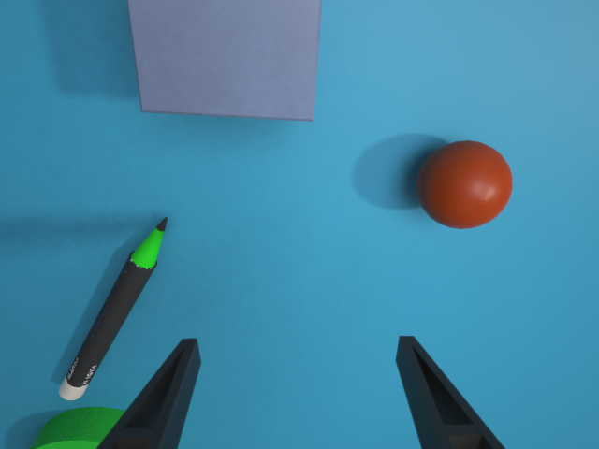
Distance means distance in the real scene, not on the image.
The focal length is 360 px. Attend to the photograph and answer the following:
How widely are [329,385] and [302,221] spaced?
128mm

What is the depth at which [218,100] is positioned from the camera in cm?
11.3

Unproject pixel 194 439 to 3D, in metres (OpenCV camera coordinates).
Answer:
(-0.079, 0.161, 0.272)

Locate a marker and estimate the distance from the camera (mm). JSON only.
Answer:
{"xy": [112, 314], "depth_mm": 200}

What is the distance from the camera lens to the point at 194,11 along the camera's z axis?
0.336 feet

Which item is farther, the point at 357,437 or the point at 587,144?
the point at 357,437

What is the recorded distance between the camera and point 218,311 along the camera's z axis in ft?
0.718

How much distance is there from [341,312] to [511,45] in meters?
0.161

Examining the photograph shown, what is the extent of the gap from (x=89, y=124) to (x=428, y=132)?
159 millimetres

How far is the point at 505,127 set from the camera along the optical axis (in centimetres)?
17.4

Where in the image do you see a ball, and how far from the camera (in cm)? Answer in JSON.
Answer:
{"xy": [464, 184], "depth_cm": 14.7}

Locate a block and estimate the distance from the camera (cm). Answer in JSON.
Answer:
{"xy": [226, 57], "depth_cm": 10.8}

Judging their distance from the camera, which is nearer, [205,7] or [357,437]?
[205,7]

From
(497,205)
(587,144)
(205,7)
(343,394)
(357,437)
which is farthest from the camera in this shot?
(357,437)

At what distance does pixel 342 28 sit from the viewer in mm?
154

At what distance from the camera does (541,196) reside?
191 millimetres

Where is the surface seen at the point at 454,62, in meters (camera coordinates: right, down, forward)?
(0.068, -0.072, 0.161)

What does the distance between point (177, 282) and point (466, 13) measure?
0.638ft

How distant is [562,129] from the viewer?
175 mm

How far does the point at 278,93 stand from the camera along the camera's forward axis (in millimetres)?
113
